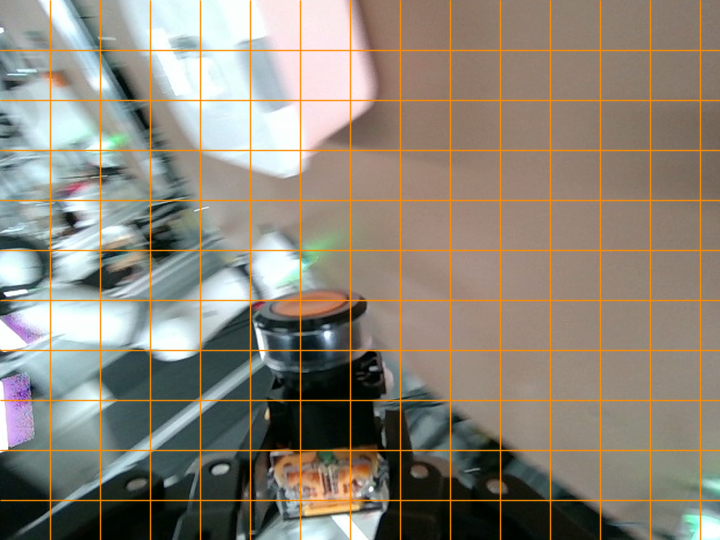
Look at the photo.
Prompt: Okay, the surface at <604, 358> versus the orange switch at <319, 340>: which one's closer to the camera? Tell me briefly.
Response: Going with the orange switch at <319, 340>.

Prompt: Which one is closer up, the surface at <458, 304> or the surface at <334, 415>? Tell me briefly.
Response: The surface at <334, 415> is nearer.

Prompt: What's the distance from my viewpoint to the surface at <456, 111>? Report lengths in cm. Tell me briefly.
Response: Estimated at 47.1 cm.

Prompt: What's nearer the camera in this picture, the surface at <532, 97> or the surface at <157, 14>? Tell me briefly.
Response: The surface at <532, 97>.

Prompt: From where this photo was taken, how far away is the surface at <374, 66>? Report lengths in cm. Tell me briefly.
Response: The depth is 53.0 cm.

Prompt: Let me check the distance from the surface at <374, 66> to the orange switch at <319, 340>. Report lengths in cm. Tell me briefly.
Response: They're about 48.5 cm apart.

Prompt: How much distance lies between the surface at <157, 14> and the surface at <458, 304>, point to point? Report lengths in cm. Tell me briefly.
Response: I'd say 55.6 cm.

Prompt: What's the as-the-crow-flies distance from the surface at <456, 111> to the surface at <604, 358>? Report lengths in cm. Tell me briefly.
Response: Roughly 32.7 cm.

